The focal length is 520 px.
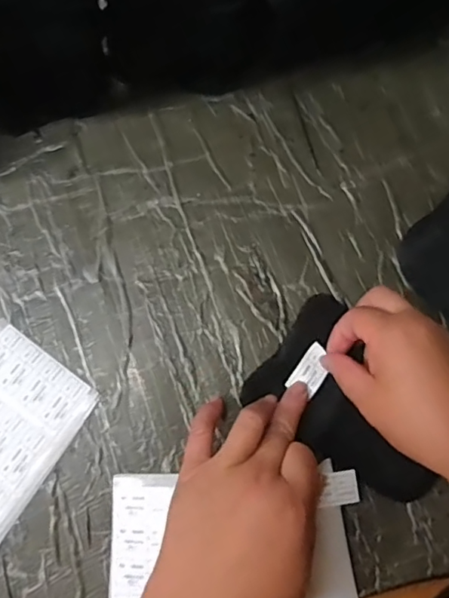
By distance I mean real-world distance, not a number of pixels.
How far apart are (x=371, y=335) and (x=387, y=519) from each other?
131 mm

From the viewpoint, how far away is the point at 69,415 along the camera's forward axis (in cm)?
38.7

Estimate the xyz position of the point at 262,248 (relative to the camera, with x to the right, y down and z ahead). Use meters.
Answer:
(0.030, -0.041, 0.415)

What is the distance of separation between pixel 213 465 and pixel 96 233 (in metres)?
0.199

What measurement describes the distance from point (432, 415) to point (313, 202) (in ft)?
0.617

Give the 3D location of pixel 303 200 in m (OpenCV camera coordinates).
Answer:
(0.065, -0.081, 0.423)

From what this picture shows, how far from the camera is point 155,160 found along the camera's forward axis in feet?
1.399

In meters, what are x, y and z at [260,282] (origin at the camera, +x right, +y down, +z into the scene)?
(0.028, -0.014, 0.409)

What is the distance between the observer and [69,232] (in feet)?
1.359

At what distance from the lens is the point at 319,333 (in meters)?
0.393

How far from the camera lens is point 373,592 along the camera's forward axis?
36.6cm

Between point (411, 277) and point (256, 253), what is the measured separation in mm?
121

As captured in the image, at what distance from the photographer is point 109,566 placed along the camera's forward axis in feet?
1.207

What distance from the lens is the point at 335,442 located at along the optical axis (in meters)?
0.384

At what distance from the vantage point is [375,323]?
33.9 cm

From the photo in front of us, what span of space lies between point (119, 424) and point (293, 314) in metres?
0.151

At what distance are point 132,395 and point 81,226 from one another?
0.138 metres

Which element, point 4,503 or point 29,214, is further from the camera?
point 29,214

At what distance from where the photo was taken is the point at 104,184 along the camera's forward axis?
42.3 cm

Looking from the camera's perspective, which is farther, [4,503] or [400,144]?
[400,144]
